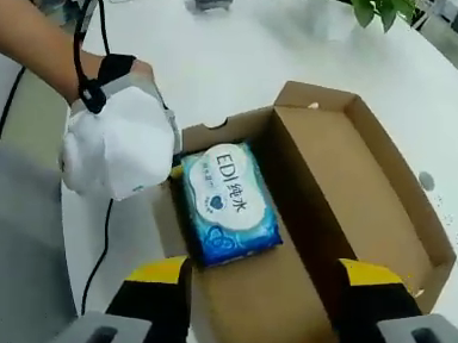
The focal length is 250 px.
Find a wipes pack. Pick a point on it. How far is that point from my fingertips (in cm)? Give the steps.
Where the fingertips would meet: at (276, 252), depth: about 12.8 cm
Wipes pack: at (231, 214), depth: about 26.0 cm
Ahead = object depth - fingertip depth = 26.0 - 12.8 = 13.2 cm
Right of the fingertips: about -3.6 cm
Down from the fingertips: about 1.4 cm
Straight-line distance = sqrt(ahead^2 + right^2 + down^2) = sqrt(13.2^2 + (-3.6)^2 + 1.4^2) = 13.8 cm
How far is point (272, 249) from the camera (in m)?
0.30
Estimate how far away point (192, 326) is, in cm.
23.5
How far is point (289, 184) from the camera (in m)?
0.31
